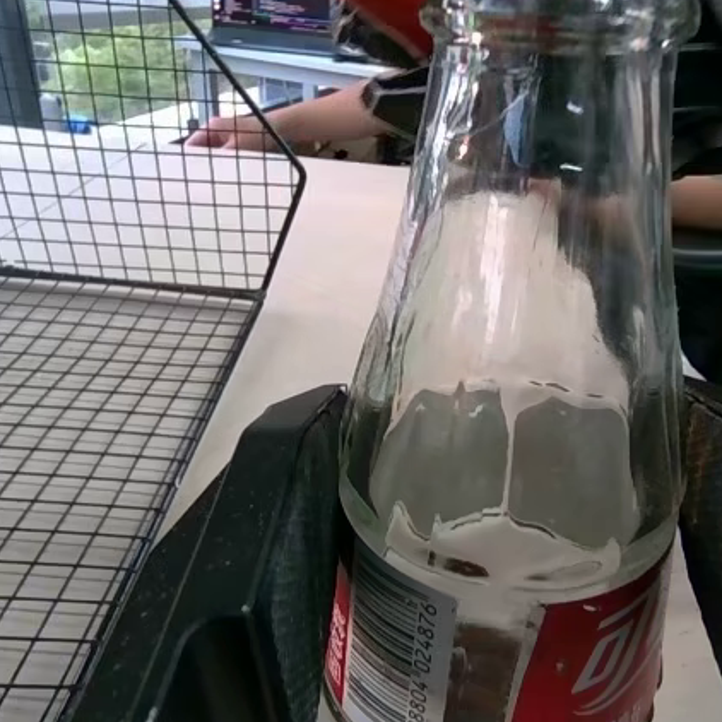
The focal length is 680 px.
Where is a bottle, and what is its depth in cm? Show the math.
Location: (515, 623)
Edge pixels: (366, 343), (680, 366)
Apparent span = sqrt((680 - 366)**2 + (366 - 343)**2) = 315 px
Physical span ~ 3.7 cm
Depth = focal length * physical span / apparent span = 680 * 3.7 / 315 = 8.0 cm
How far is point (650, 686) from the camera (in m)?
0.09
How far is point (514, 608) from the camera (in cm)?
7.3
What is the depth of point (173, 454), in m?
0.24
